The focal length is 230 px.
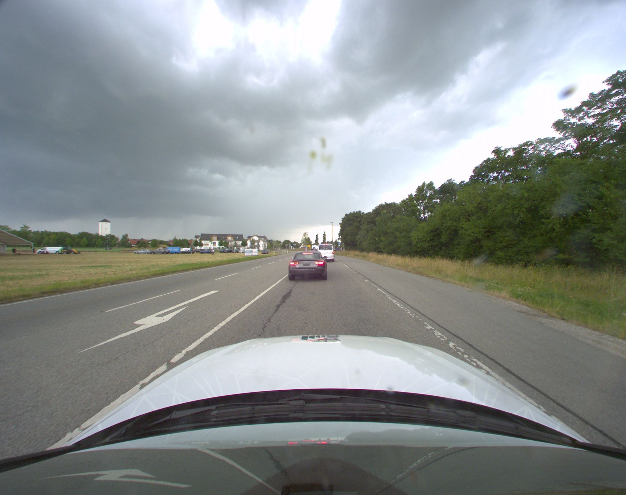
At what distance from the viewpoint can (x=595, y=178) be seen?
12289mm

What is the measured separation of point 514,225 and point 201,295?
62.4 feet

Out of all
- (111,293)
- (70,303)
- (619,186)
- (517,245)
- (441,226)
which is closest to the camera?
(70,303)

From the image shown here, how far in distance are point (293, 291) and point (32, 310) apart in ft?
22.7

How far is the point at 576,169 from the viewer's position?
13734mm

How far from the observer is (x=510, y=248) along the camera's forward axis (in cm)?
1553

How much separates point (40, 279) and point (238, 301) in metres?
20.2

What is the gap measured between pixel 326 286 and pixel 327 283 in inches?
31.7

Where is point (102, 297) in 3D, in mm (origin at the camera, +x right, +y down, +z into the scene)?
(-7135, 1675, 7778)

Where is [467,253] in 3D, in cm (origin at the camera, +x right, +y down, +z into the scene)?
(1296, 63, 2026)

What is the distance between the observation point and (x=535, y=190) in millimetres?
13264

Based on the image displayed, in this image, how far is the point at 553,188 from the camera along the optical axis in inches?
464

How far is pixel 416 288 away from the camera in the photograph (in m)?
8.77

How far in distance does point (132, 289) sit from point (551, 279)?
55.3ft

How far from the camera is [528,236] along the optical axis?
1483cm

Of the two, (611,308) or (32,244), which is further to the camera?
(32,244)

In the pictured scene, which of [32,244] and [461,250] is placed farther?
[32,244]

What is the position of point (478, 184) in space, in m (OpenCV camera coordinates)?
(13.50, -5.06, 19.63)

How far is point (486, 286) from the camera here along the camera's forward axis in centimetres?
915

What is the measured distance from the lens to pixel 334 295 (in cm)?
738

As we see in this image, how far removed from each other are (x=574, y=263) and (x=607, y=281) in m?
6.51

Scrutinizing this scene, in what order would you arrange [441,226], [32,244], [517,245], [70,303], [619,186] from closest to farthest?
[70,303] < [619,186] < [517,245] < [441,226] < [32,244]
